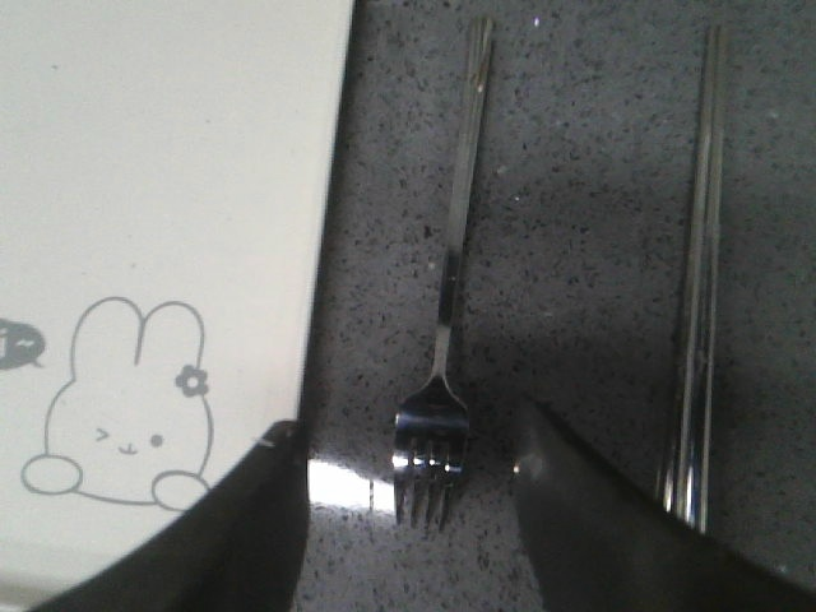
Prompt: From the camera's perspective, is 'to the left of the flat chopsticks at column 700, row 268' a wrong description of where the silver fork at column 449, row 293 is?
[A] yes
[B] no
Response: B

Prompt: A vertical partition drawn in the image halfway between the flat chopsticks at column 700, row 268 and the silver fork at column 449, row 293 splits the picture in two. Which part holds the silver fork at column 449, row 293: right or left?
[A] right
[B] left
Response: B

